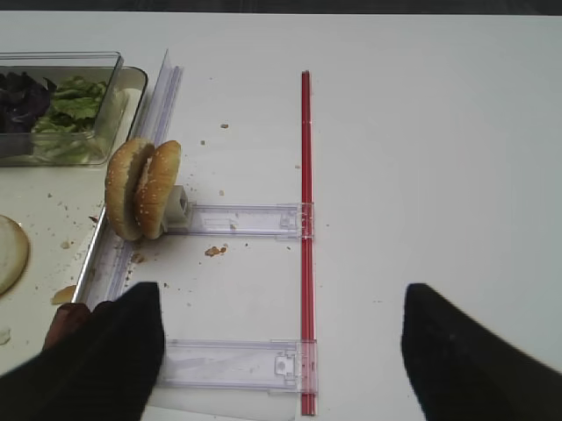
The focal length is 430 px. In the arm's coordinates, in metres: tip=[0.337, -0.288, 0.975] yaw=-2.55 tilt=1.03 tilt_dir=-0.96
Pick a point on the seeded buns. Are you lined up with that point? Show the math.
Seeded buns: pixel (141, 188)
Going straight down, the gripper lands: below the picture
Gap right in the picture: about -0.117 m
Gap up in the picture: about 0.168 m
Picture right, in the arm's axes = (cos(yaw), sin(yaw)) = (cos(-2.55), sin(-2.55)) = (-0.830, -0.558)
Picture up, in the arm's axes = (-sin(yaw), cos(yaw)) = (0.558, -0.830)
Move = gap right * picture right + gap up * picture up = -0.117 * (-0.830, -0.558) + 0.168 * (0.558, -0.830) = (0.191, -0.074) m
Goal = tip + move = (0.337, -0.288) + (0.191, -0.074) = (0.528, -0.362) m
Distance to move = sqrt(0.191^2 + (-0.074)^2) = 0.205 m
Lined up (within 0.02 m)? 0.205 >= 0.02, so no
